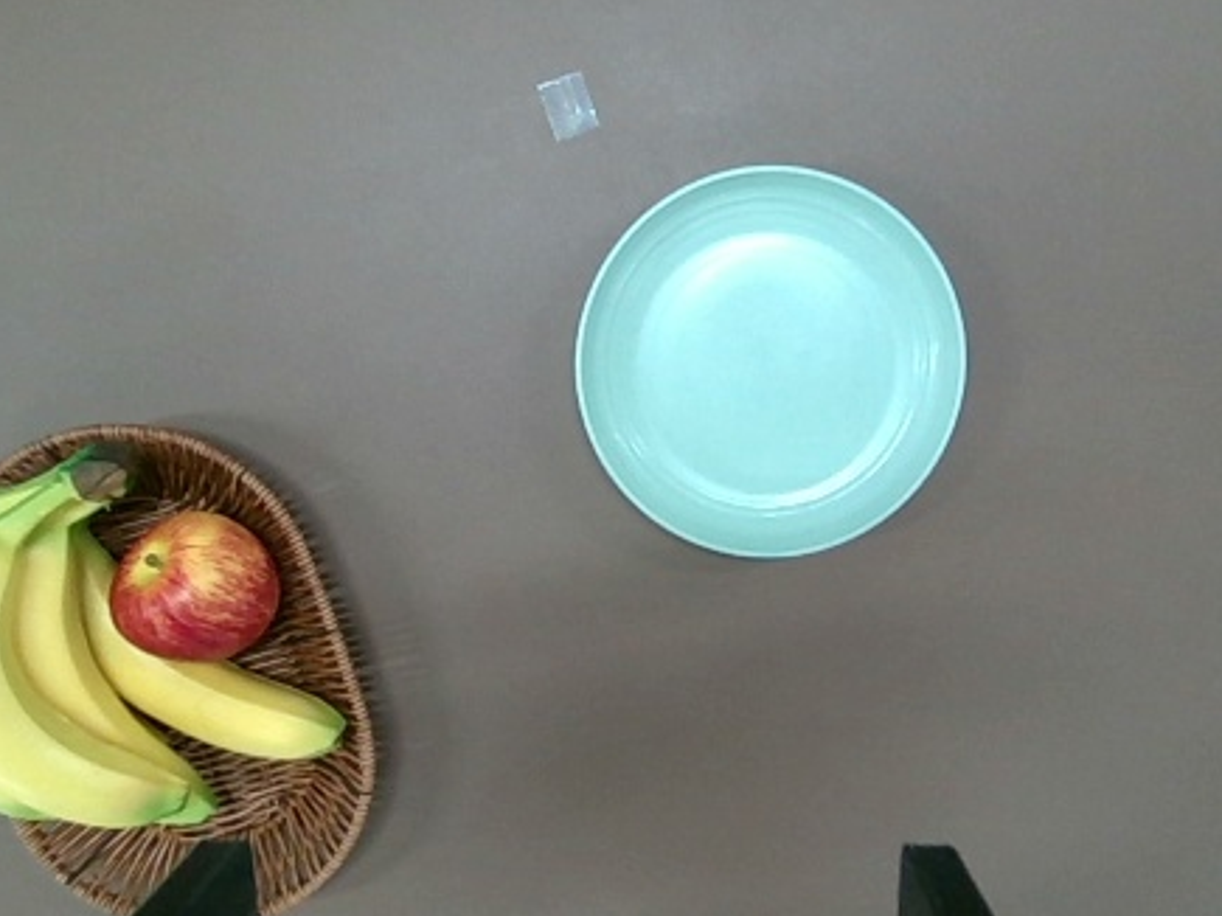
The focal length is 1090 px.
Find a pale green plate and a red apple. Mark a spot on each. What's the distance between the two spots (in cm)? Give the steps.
Pale green plate: at (768, 330), depth ≈ 56.8 cm
Red apple: at (195, 591), depth ≈ 52.1 cm
Difference in the image plane ≈ 30.9 cm
Depth difference = 56.8 - 52.1 = 4.7 cm
Straight-line distance = √(difference in the image plane² + depth difference²) = √(30.9² + 4.7²) = 31.3 cm
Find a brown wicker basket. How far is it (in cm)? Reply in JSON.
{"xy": [299, 810], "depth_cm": 58.9}
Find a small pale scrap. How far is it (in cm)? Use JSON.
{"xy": [568, 105], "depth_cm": 55.5}
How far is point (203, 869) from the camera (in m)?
0.138
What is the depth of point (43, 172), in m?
0.560
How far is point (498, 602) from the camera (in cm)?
59.1
